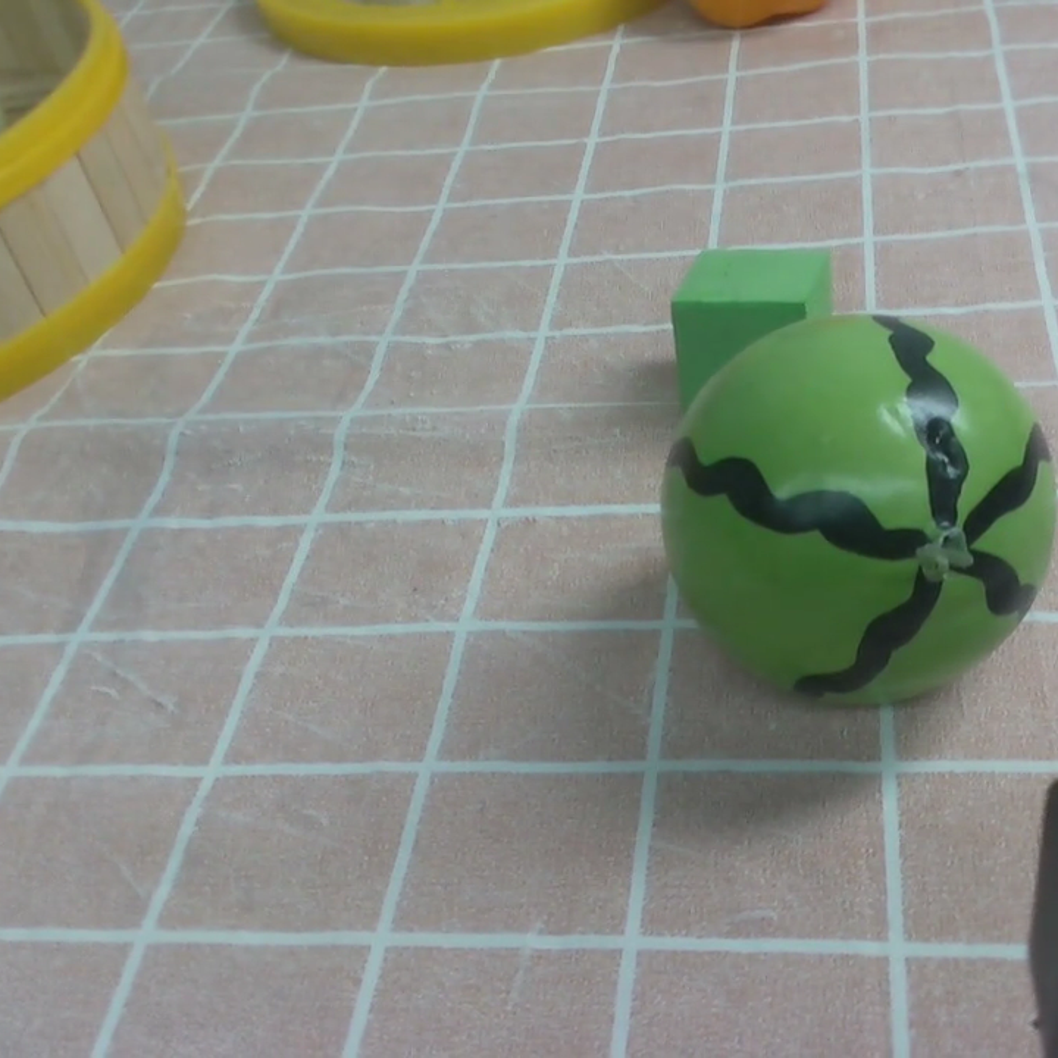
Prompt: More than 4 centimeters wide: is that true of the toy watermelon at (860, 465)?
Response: yes

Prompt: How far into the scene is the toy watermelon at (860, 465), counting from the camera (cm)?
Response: 23.5 centimeters

